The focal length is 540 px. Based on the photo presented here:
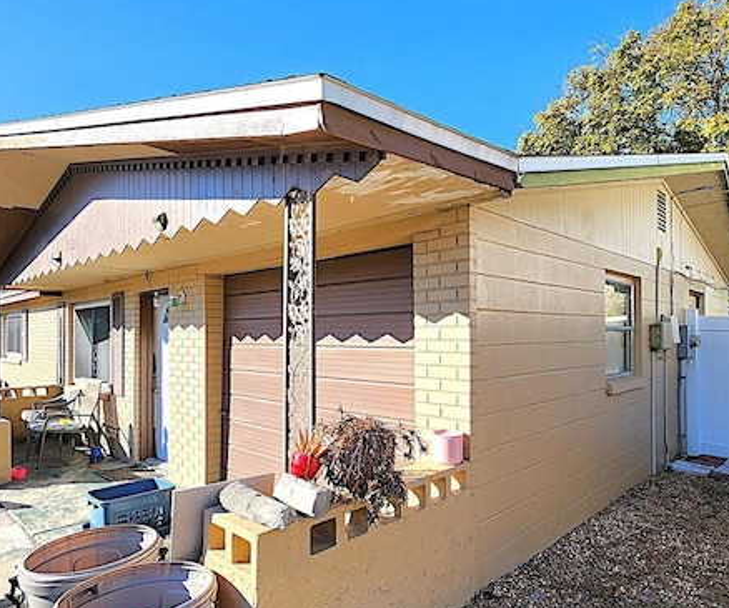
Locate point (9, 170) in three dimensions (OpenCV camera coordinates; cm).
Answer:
(-350, -132, 578)

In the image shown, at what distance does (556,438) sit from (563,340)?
36.6 inches

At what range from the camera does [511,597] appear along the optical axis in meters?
3.73

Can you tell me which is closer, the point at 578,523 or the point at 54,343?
the point at 578,523

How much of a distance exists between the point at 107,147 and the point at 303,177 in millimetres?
1993

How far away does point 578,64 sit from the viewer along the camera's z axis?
19962 millimetres

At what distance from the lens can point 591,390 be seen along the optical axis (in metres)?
5.49

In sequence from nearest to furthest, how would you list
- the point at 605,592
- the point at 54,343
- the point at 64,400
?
the point at 605,592 → the point at 64,400 → the point at 54,343

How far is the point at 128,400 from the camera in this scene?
8.40m

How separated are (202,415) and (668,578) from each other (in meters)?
5.20

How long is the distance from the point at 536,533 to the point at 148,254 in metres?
4.70

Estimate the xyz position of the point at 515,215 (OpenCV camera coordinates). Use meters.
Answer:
(1.23, -0.71, 4.23)

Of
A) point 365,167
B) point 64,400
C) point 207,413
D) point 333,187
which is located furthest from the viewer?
point 64,400

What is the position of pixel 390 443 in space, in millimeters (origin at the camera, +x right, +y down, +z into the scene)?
(147, 749, 2853)

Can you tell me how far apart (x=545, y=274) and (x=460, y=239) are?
1.34 m

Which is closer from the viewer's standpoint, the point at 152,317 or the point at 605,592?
the point at 605,592

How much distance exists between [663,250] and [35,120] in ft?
24.4

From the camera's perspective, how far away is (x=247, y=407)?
629cm

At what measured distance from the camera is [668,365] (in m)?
7.39

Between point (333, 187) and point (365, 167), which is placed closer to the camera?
point (365, 167)

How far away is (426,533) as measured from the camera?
333cm

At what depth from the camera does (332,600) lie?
8.99 ft

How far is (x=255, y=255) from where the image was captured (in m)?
5.83
